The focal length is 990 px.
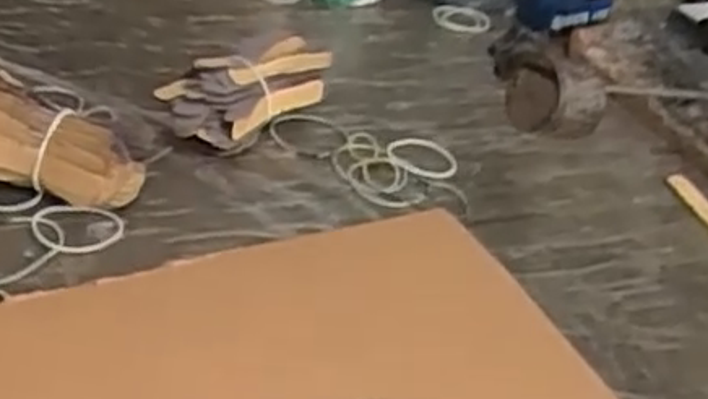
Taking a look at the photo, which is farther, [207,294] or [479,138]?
[479,138]

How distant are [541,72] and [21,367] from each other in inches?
13.58

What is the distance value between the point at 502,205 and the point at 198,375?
10.64 inches

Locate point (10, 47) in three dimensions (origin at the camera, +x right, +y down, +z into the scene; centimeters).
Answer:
(-25.5, -11.2, 71.3)

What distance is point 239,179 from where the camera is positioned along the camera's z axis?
2.095 ft

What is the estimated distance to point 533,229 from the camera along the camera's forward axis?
658mm

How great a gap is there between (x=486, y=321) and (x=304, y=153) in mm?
190

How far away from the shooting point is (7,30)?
2.391 ft

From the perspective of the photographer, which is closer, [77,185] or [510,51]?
[77,185]

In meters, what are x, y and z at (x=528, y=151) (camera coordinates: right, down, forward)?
(0.125, -0.035, 0.732)

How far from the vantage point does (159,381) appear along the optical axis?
48.0 cm

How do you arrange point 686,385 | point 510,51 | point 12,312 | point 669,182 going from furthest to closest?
point 669,182, point 510,51, point 686,385, point 12,312

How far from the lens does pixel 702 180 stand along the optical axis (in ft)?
2.412

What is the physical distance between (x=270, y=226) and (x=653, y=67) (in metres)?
0.394

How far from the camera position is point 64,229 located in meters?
0.565

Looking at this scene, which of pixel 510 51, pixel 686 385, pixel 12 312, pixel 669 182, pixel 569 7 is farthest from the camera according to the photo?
pixel 569 7

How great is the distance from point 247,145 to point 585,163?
0.250 meters

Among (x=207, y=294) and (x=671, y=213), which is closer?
(x=207, y=294)

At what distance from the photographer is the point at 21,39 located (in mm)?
724

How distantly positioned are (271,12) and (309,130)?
17.7cm

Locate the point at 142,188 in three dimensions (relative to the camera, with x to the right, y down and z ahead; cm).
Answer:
(-13.0, -0.6, 60.3)

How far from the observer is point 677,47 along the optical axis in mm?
864

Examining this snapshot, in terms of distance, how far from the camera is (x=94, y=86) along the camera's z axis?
26.96 inches
